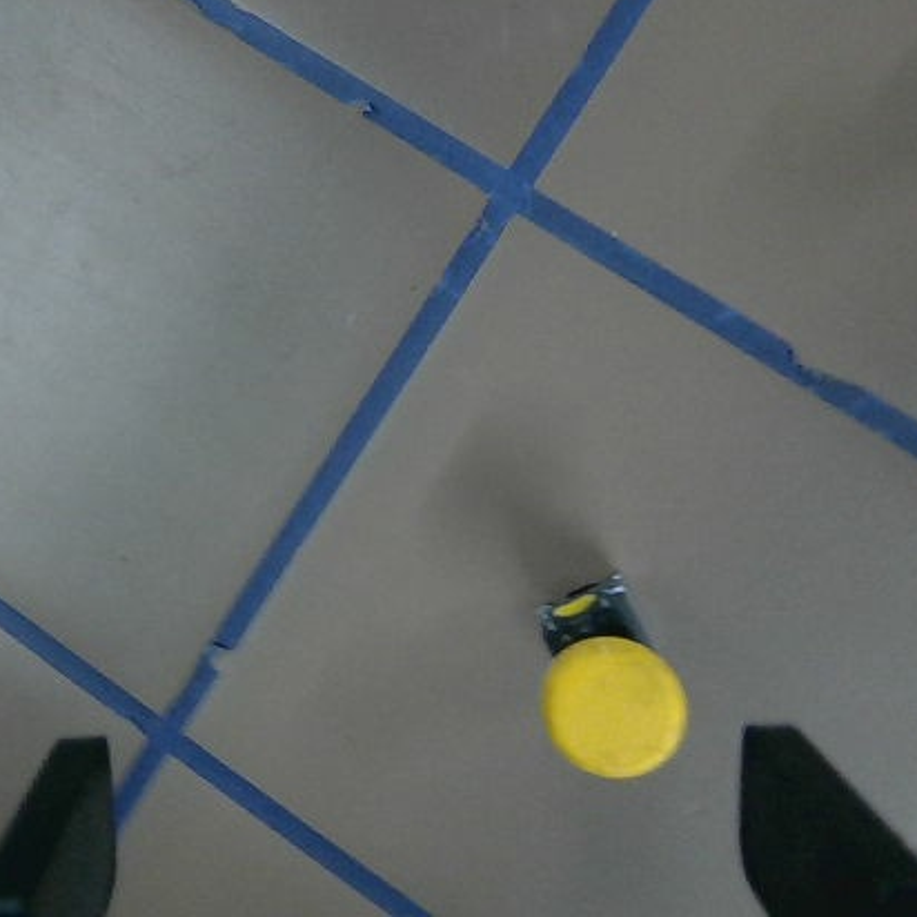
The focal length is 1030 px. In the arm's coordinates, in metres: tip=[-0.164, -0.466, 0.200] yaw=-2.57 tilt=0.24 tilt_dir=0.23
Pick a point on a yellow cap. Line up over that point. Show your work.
Yellow cap: pixel (613, 699)
Going straight down, the gripper lands at: (511, 540)
Gap right in the image ≈ 0.032 m
Gap up in the image ≈ -0.030 m
Image right, in the arm's axes = (cos(yaw), sin(yaw)) = (cos(-2.57), sin(-2.57)) = (-0.841, -0.541)
Image up, in the arm's axes = (-sin(yaw), cos(yaw)) = (0.541, -0.841)
Move = gap right · image right + gap up · image up = 0.032 · (-0.841, -0.541) + (-0.030) · (0.541, -0.841) = (-0.043, 0.008) m
Goal = tip + move = (-0.164, -0.466) + (-0.043, 0.008) = (-0.207, -0.458) m
Length of the move = √((-0.043)² + 0.008²) = 0.044 m
Lined up already (within 0.02 m)? 0.044 ≥ 0.02, so no
